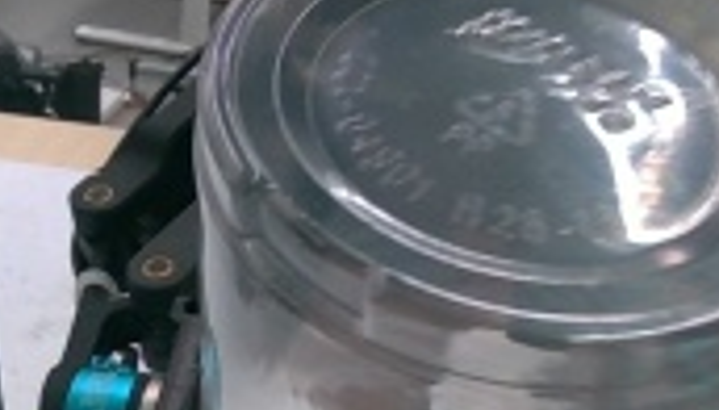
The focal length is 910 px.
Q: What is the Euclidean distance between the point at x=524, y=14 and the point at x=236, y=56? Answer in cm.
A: about 3.5cm
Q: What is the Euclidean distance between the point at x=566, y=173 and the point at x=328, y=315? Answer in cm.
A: about 2.9cm
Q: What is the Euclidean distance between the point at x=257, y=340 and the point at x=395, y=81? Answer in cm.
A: about 3.2cm
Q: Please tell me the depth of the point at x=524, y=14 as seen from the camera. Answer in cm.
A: about 10.8cm
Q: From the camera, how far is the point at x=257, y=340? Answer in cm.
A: about 9.5cm
